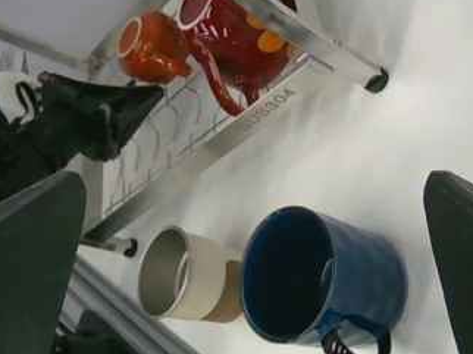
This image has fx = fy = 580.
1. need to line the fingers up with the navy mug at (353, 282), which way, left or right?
right
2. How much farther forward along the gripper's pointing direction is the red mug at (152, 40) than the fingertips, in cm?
roughly 27.4 centimeters
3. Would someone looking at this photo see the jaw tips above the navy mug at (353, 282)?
yes
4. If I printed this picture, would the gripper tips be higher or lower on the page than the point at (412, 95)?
lower
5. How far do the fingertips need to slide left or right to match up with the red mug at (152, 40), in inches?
left 3.7 inches
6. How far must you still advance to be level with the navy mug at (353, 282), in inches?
roughly 2.5 inches
